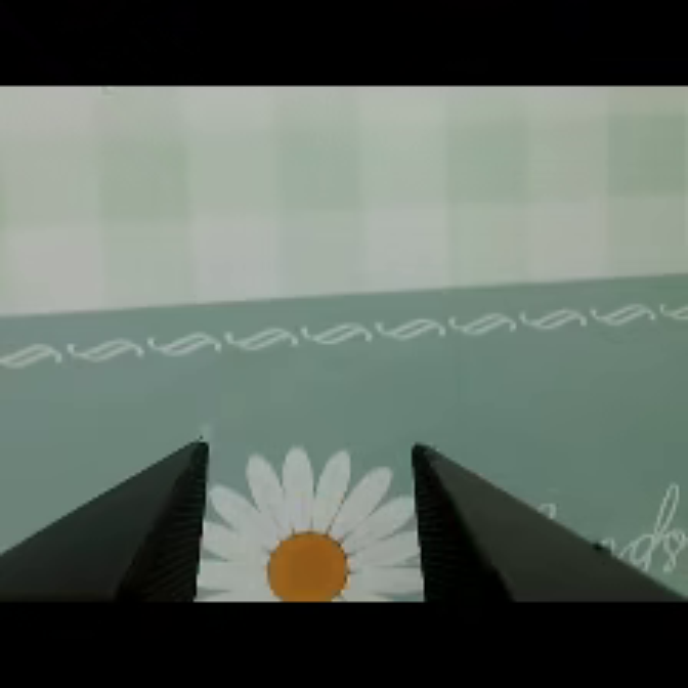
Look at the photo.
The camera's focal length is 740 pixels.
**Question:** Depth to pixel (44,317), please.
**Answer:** 0.327 m.

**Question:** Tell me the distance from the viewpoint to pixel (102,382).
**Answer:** 0.332 m.

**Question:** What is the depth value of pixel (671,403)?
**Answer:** 0.362 m.

